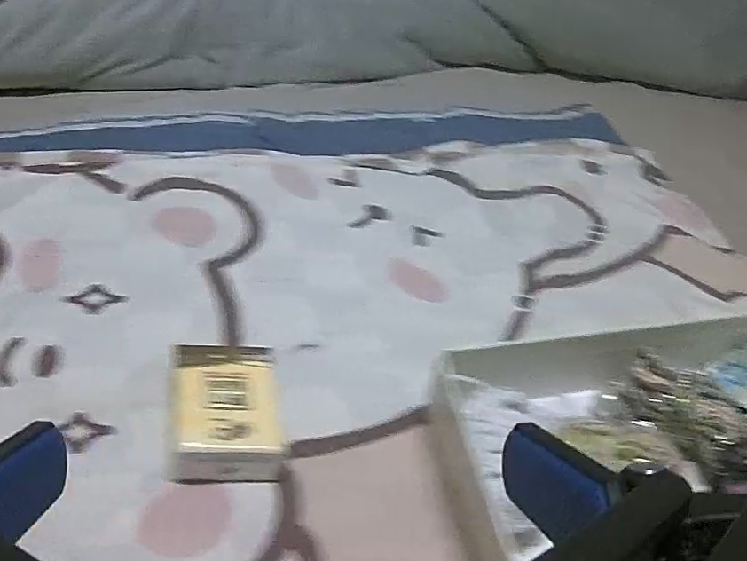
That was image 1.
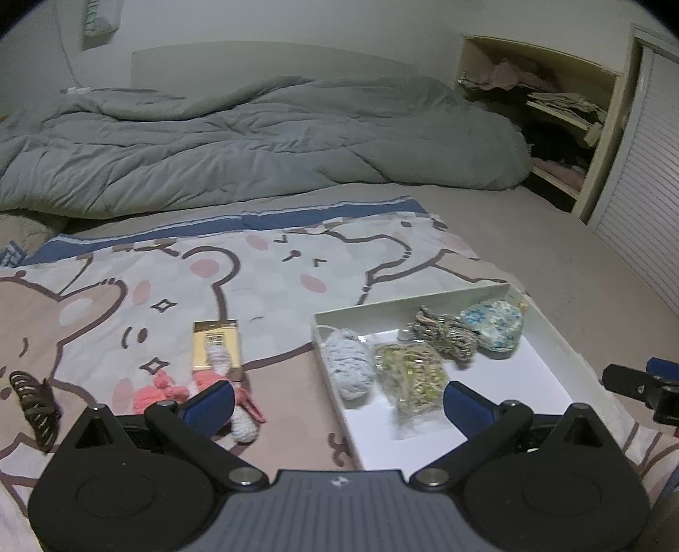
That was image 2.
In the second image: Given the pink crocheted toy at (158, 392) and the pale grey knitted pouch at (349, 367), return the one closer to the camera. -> The pink crocheted toy, it seems.
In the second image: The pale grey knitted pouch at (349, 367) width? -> Around 5 cm across.
